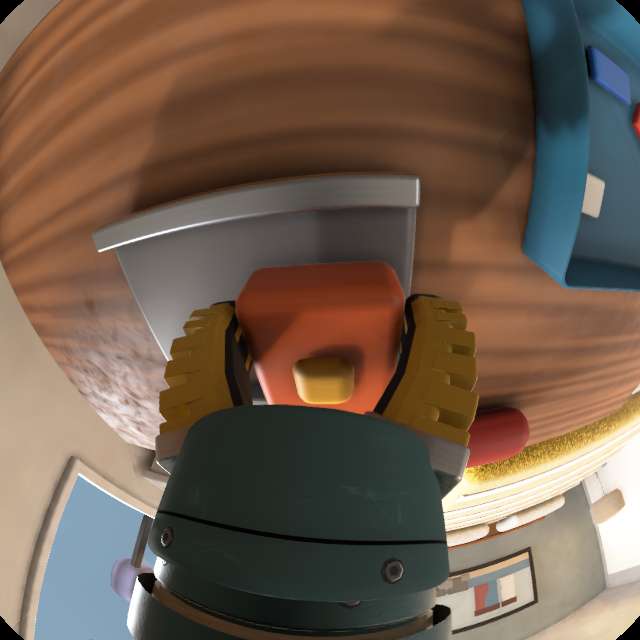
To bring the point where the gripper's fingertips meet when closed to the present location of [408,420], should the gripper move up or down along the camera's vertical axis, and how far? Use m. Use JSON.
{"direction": "down", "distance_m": 0.018}

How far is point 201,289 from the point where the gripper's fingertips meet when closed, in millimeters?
90

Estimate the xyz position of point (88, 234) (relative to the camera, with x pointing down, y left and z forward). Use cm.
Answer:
(-7.4, 19.9, 15.5)

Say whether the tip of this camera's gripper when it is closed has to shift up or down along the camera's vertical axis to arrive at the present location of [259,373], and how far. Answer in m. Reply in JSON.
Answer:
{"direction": "down", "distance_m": 0.019}

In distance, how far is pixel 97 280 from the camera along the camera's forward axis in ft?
0.60

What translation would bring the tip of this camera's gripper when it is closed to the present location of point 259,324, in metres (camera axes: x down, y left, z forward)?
(-0.005, 0.025, -0.016)

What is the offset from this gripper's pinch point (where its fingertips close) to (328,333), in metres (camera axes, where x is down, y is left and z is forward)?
(-0.001, -0.002, -0.015)

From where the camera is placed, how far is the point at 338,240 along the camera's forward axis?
0.13m

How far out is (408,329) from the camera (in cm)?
9.3

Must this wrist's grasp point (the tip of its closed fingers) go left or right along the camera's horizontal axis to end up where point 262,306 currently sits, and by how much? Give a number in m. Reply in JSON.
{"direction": "left", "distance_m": 0.023}

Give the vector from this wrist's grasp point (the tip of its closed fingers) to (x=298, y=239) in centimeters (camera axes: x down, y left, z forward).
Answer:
(-4.9, 1.3, 1.6)

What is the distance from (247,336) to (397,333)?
6.2 centimetres

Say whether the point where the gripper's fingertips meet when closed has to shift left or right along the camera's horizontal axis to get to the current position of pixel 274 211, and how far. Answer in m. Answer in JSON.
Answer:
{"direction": "left", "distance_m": 0.022}

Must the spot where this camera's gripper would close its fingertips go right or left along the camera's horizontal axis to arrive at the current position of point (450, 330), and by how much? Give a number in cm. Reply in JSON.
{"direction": "right", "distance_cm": 4.5}

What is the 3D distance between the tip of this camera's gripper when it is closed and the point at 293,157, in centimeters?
10.1

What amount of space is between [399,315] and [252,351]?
0.210ft

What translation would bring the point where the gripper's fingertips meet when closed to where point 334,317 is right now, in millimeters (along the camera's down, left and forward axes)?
(-7, -4, -20)

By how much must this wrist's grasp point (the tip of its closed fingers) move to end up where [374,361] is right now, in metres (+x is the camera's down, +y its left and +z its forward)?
(0.011, -0.022, -0.007)

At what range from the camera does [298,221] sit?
0.13 metres

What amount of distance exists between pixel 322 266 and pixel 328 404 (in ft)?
0.23
